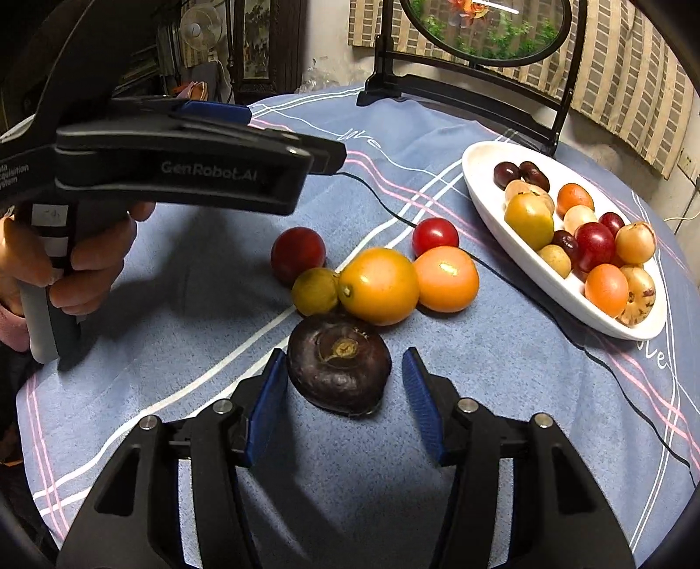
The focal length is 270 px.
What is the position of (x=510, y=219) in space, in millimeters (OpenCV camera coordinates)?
(111, -45, 155)

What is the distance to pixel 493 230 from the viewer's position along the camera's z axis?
0.157 meters

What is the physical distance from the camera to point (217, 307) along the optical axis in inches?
5.56

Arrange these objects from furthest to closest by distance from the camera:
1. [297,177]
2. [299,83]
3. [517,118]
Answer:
1. [299,83]
2. [517,118]
3. [297,177]

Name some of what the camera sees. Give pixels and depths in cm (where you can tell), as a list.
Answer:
- small olive fruit (315, 290): 12.7 cm
- yellow-orange fruit (378, 285): 11.1 cm
- dark purple fruit (339, 372): 10.3 cm
- red tomato (435, 233): 15.1 cm
- dark red plum (297, 254): 13.9 cm
- white oval plate (494, 205)

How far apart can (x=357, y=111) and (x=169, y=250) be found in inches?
14.34

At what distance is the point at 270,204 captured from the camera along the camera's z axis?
7.2 cm

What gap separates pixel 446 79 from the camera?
824 millimetres

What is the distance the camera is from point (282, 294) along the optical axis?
14.9cm

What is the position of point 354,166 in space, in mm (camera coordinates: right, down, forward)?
(6, -105, 222)

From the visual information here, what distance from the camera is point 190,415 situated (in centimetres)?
10.4

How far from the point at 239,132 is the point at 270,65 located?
1.631m

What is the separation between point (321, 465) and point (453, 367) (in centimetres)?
7.9

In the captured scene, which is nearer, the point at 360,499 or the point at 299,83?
the point at 360,499

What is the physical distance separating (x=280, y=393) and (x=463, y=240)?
155 millimetres

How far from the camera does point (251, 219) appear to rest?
187 mm

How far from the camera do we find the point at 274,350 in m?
0.115

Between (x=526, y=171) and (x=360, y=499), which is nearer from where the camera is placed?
(x=360, y=499)
